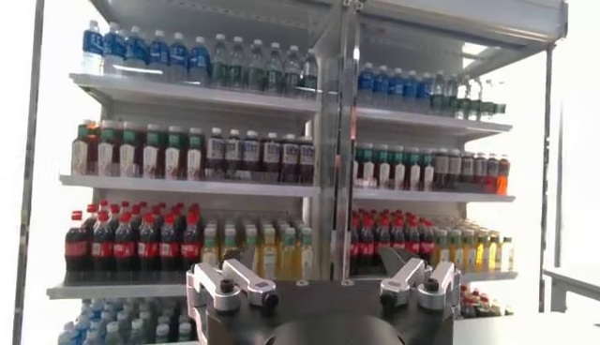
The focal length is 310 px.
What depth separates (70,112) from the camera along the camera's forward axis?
4.116ft

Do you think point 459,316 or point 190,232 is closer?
point 190,232

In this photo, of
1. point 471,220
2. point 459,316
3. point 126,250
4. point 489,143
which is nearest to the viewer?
point 126,250

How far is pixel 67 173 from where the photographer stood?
40.10 inches

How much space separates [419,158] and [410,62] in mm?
711

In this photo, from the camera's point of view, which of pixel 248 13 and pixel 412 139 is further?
pixel 412 139

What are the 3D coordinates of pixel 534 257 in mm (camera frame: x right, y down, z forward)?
(1137, 386, 1484)

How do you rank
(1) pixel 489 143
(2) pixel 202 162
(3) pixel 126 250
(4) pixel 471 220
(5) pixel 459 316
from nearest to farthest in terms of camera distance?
(3) pixel 126 250, (2) pixel 202 162, (5) pixel 459 316, (4) pixel 471 220, (1) pixel 489 143

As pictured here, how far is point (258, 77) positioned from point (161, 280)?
829 millimetres

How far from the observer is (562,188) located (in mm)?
2313

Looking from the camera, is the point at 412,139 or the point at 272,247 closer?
the point at 272,247

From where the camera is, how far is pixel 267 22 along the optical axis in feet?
4.73

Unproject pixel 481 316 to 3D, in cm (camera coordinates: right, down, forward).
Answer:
(81.0, 62.0, 137.0)

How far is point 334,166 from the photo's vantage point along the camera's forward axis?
3.666ft

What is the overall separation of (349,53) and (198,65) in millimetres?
564

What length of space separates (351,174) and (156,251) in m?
0.72

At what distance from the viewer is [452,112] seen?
1.47m

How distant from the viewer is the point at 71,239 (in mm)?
996

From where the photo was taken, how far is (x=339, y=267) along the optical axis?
3.592 feet

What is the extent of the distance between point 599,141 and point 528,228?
1238mm

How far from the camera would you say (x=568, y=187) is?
7.552 ft

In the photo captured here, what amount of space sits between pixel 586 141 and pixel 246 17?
8.286ft

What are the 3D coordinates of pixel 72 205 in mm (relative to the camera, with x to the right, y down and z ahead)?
(-951, 118, 1282)
